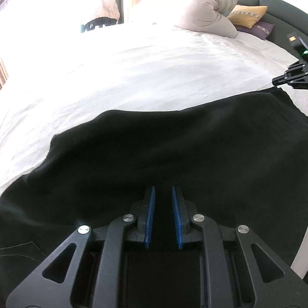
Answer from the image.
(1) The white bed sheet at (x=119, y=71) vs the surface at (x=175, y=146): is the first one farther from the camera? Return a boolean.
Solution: true
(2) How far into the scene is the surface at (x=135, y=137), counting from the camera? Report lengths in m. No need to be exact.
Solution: 0.14
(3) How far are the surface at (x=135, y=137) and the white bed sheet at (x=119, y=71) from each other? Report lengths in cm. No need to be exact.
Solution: 21
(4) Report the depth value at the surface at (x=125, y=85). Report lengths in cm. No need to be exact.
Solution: 23
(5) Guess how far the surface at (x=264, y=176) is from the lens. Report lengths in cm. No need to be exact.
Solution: 14
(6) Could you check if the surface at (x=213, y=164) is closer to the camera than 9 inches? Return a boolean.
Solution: true
